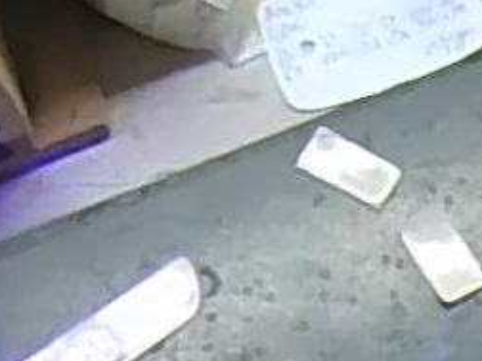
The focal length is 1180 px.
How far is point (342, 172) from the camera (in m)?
0.370
